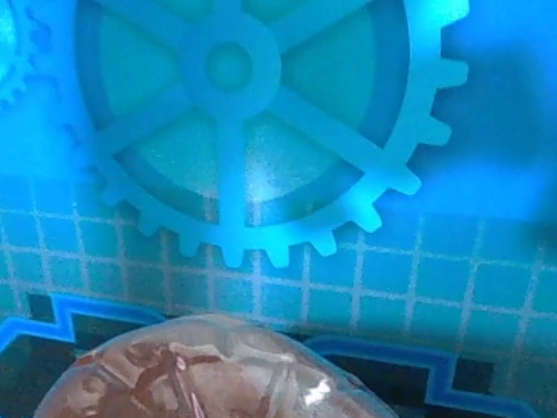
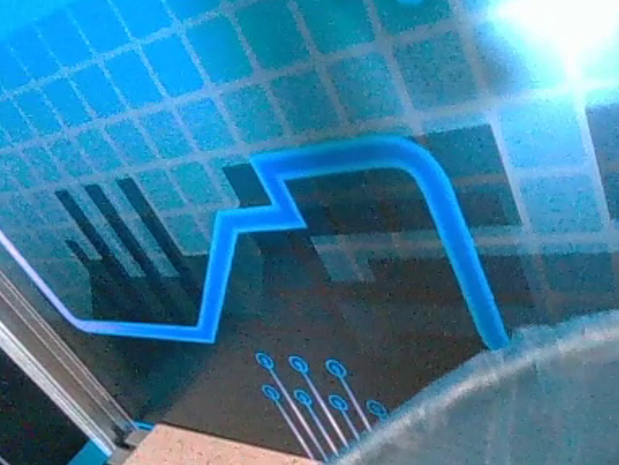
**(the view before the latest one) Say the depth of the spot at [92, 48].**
41.8 cm

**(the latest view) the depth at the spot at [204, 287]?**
48.1 cm

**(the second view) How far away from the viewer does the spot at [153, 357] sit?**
61.4 cm

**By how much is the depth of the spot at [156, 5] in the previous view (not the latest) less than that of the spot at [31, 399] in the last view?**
32.9 cm

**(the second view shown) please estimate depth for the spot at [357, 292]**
38.6 cm

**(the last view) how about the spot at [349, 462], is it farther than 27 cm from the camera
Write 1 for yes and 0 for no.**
0

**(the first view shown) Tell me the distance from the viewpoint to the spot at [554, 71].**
36.0 cm

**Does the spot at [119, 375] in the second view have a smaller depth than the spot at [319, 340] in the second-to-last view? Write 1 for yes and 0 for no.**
0

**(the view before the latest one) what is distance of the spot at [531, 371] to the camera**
42.8 cm

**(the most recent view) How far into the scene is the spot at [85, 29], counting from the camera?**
37.7 cm

